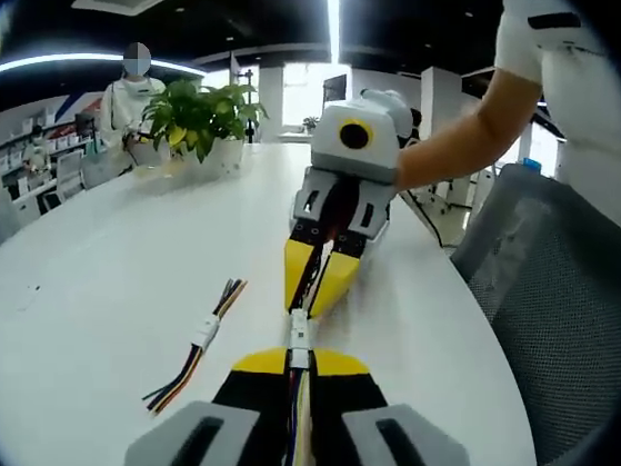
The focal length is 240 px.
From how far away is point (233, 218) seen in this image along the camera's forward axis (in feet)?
1.278

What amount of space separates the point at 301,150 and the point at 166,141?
818 mm

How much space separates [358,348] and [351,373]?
0.335ft

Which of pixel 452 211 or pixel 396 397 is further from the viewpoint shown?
pixel 452 211

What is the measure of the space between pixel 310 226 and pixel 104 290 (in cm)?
25.7

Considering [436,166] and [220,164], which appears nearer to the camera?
[436,166]

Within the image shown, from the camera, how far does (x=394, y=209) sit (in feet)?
1.525

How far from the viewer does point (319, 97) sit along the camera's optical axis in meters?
4.573

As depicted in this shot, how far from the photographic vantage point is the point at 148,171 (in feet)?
1.787

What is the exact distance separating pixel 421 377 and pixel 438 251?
0.729ft

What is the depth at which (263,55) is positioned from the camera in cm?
427.8

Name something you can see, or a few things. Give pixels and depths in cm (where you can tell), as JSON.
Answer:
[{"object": "potted plant", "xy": [201, 113], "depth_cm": 52.3}, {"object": "white table", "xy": [83, 297]}, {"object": "grey mesh chair", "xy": [561, 297]}, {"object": "small white JST connector", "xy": [299, 325], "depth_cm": 13.6}]

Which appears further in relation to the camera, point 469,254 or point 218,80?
point 218,80

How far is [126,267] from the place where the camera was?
0.240 metres

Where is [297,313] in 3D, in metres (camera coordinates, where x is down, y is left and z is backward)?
(0.052, 0.008, -0.146)

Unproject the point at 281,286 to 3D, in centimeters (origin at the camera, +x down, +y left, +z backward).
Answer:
(5.5, 3.0, -23.8)

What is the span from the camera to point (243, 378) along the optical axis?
0.235 feet

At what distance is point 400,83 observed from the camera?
4360 millimetres
